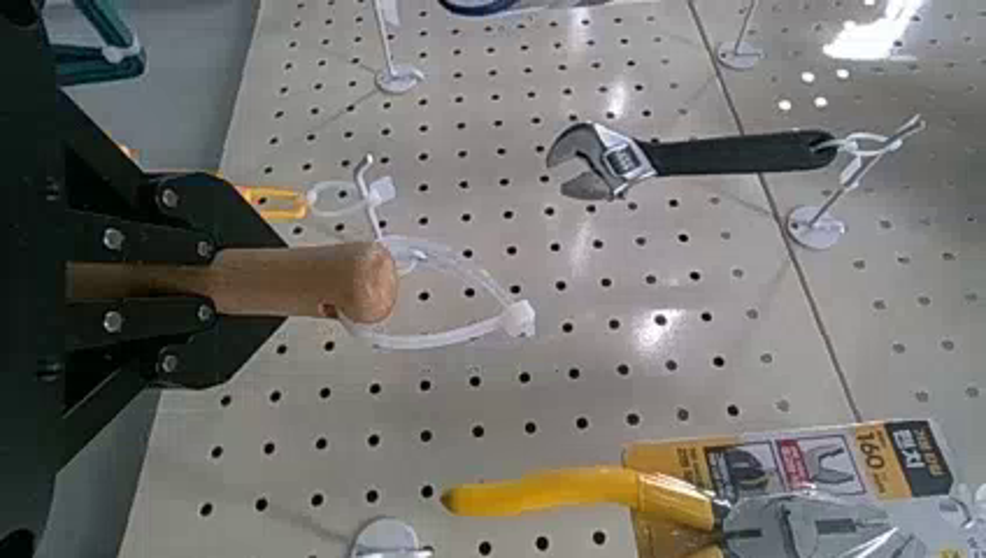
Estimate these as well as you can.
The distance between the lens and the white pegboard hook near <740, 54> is 42.2 centimetres.
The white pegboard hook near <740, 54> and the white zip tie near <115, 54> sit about 45.0 centimetres from each other.
